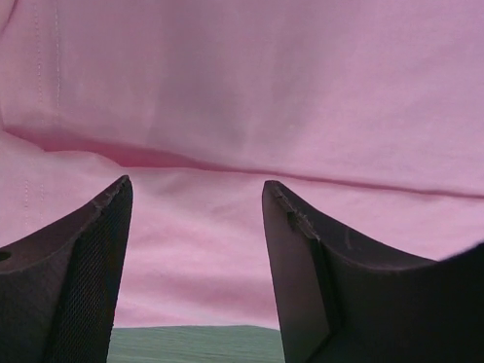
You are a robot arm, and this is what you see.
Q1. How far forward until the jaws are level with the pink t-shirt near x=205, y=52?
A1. It's 3.9 centimeters.

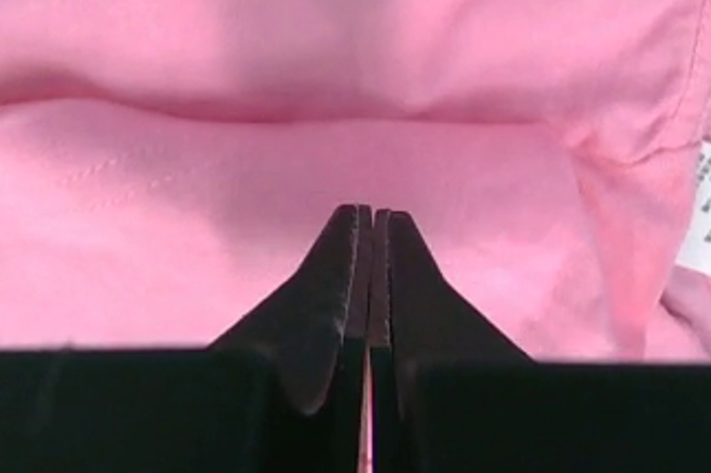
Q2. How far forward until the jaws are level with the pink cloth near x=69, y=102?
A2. It's 2.1 centimeters.

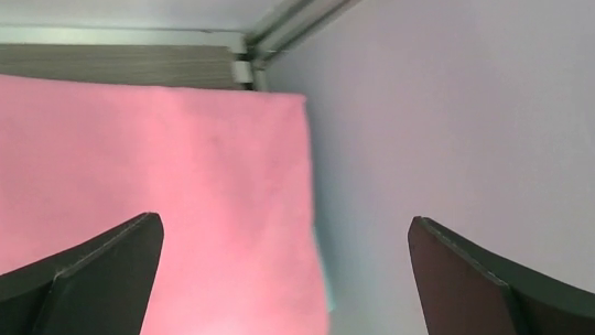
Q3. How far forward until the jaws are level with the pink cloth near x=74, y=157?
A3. It's 10.5 centimeters.

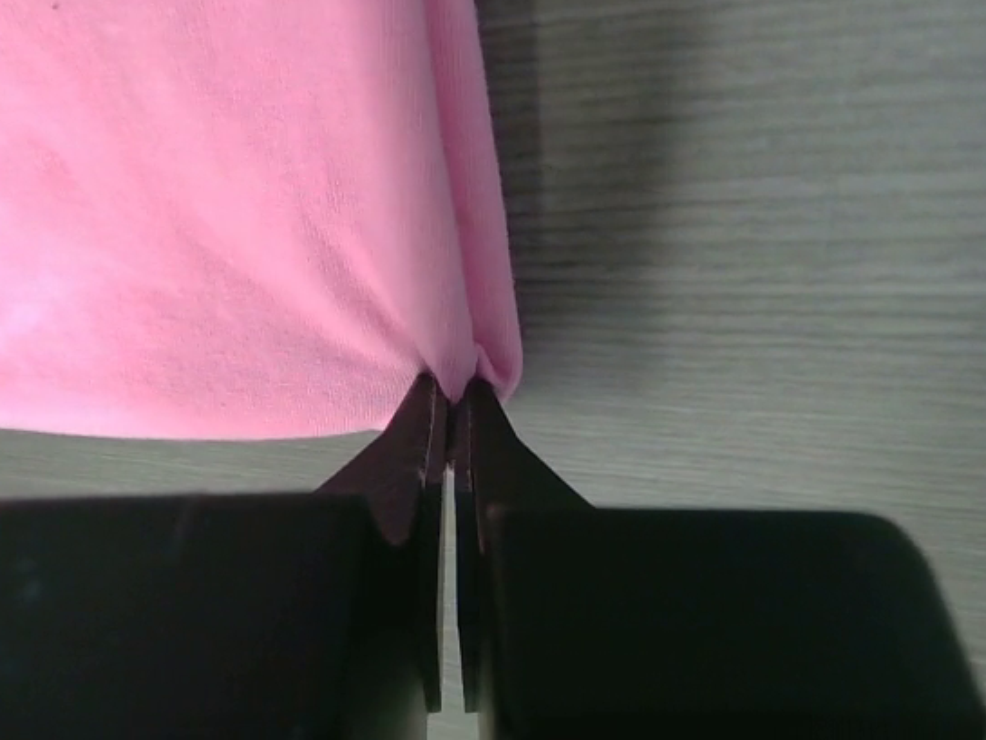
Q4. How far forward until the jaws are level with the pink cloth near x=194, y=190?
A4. It's 1.8 centimeters.

